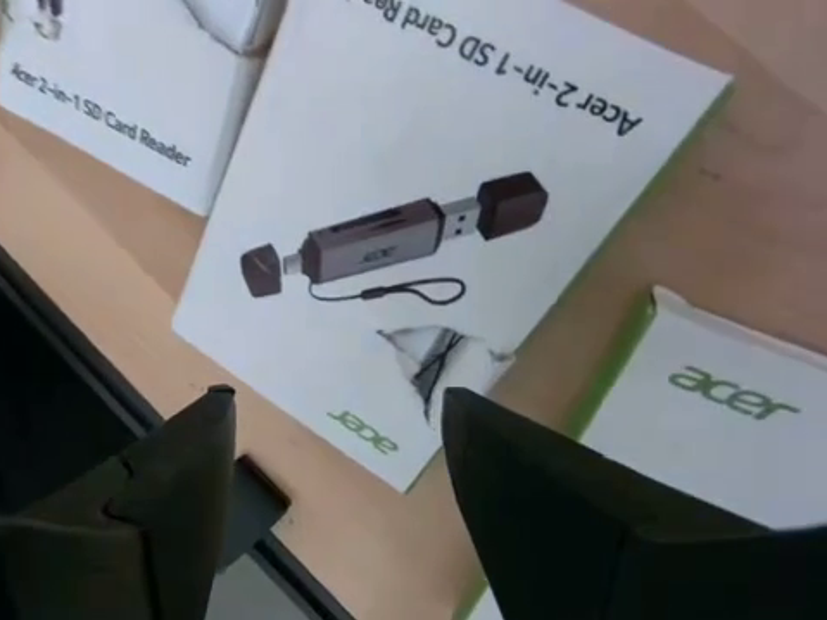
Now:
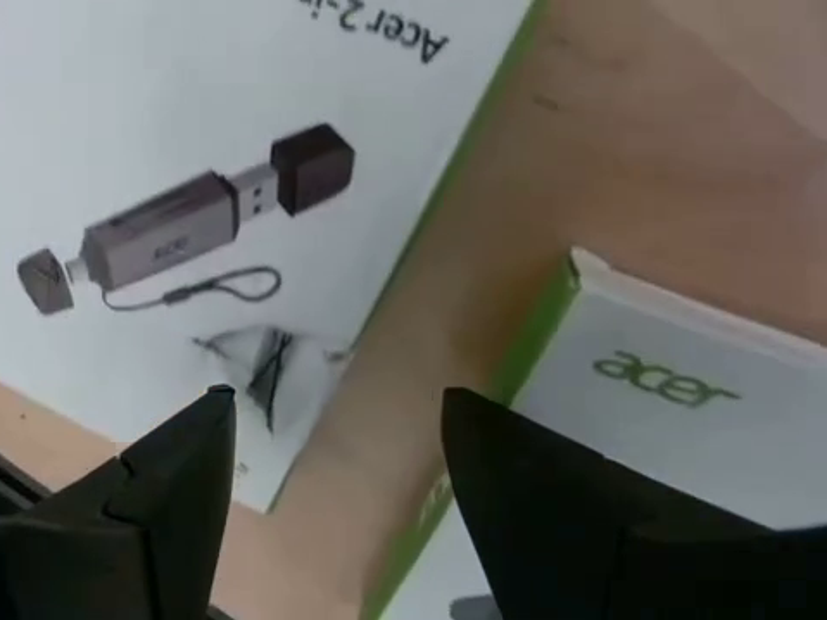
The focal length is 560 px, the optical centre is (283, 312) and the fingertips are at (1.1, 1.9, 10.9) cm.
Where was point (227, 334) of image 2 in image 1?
[406, 330]
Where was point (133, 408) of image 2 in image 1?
[309, 384]
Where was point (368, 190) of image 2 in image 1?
[554, 227]
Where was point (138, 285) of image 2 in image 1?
[342, 281]
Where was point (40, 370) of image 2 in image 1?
[232, 342]
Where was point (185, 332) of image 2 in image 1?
[372, 324]
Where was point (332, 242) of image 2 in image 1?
[516, 265]
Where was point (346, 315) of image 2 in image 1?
[516, 324]
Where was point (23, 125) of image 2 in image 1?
[279, 149]
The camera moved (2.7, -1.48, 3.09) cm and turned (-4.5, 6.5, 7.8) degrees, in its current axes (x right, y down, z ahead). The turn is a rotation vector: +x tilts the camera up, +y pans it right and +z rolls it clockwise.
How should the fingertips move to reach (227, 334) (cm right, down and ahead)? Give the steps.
Same point in image 1: (406, 330)
Lens distortion: small
Without the rotation = (406, 330) rotated by (4.5, -6.5, -7.8) degrees = (339, 274)
Disparity in x = 339 − 227 = 112 px
Pixels from centre = 339 − 283 = 56 px
Depth = (focal length × move right − pixels from centre × move ahead) ÷ disparity = (560 × 2.7 − 56 × 3.09) ÷ 112 = (1512 − 173.04) ÷ 112 = 1338.96 ÷ 112 = 12.0 cm
Right of the camera = (x − centre x) × depth ÷ focal length = (227 − 283) × 12.0 ÷ 560 = -1.2 cm
Down from the camera = (y − centre y) × depth ÷ focal length = (334 − 312) × 12.0 ÷ 560 = 0.5 cm
From the fingertips = (right, down, depth) − fingertips = (-1.2, 0.5, 12.0) − (1.1, 1.9, 10.9) = (-2.3, -1.4, 1.1) cm
Between the fingers? maybe
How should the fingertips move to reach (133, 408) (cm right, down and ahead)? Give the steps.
Same point in image 1: (309, 384)
Lens distortion: small
Without the rotation = (309, 384) rotated by (4.5, -6.5, -7.8) degrees = (252, 340)
Disparity in x = 252 − 133 = 119 px
Pixels from centre = 252 − 283 = -31 px
Depth = (focal length × move right − pixels from centre × move ahead) ÷ disparity = (560 × 2.7 − (-31) × 3.09) ÷ 119 = (1512 − (-95.79)) ÷ 119 = 1607.79 ÷ 119 = 13.5 cm
Right of the camera = (x − centre x) × depth ÷ focal length = (133 − 283) × 13.5 ÷ 560 = -3.6 cm
Down from the camera = (y − centre y) × depth ÷ focal length = (408 − 312) × 13.5 ÷ 560 = 2.3 cm
From the fingertips = (right, down, depth) − fingertips = (-3.6, 2.3, 13.5) − (1.1, 1.9, 10.9) = (-4.7, 0.4, 2.6) cm
Between the fingers? no
